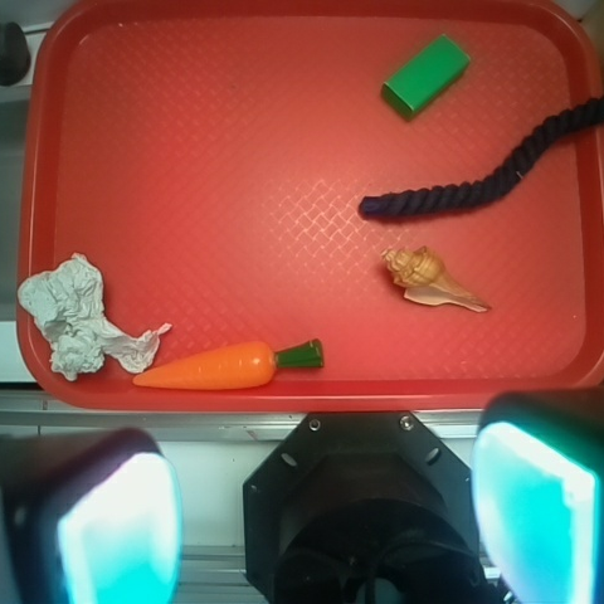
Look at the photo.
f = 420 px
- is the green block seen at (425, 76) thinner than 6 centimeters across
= yes
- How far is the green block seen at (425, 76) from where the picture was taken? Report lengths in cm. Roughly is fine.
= 28
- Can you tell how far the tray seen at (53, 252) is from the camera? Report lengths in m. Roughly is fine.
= 0.28
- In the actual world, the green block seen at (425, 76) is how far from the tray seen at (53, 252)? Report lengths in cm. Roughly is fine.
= 29
